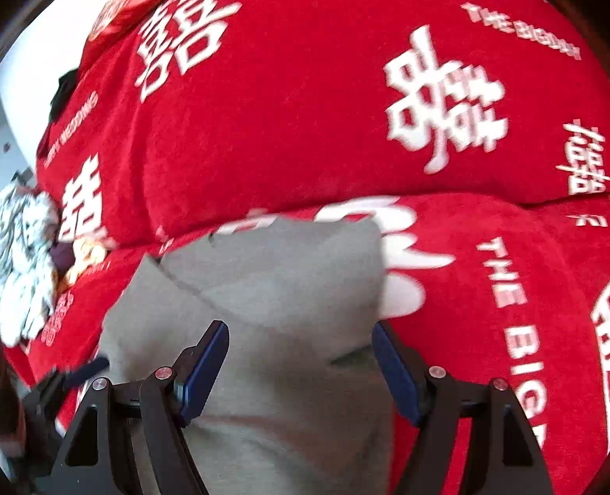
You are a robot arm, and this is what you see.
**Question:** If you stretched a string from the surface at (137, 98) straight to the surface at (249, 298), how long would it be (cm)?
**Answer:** 45.1cm

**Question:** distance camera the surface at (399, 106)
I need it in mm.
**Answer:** 259mm

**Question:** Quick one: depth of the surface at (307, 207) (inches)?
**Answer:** 15.5in

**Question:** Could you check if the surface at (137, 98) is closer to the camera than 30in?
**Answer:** Yep

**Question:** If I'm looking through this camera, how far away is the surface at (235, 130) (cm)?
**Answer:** 31.9cm

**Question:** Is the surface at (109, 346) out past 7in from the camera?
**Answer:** Yep

